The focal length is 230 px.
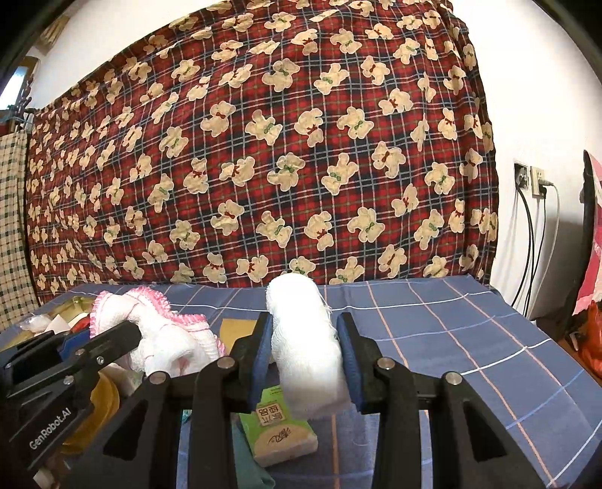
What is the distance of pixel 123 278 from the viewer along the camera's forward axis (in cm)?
49.9

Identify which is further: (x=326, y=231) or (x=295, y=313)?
(x=326, y=231)

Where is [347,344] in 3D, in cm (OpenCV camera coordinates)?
(1.9, 3.6, 9.2)

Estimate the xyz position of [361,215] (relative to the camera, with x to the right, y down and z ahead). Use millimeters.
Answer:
(115, -86, 446)

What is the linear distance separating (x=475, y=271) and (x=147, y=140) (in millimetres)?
812

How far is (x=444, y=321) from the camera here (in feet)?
0.995

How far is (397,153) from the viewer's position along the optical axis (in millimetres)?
397

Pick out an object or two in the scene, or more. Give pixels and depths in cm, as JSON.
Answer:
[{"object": "red plaid teddy-bear sheet", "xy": [263, 151], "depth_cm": 40.7}, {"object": "green paper tissue packet", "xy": [280, 429], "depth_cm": 13.8}]

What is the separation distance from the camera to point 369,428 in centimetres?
15.5

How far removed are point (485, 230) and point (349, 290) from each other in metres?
0.348

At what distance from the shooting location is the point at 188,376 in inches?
2.86

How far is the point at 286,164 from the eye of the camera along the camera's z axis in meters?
0.414

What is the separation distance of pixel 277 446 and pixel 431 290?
0.403 metres

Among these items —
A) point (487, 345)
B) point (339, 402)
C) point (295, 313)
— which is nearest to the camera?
point (339, 402)

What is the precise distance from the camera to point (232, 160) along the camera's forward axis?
411mm

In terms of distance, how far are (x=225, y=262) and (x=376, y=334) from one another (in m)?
0.344

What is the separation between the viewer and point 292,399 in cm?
9.1

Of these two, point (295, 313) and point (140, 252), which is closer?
point (295, 313)
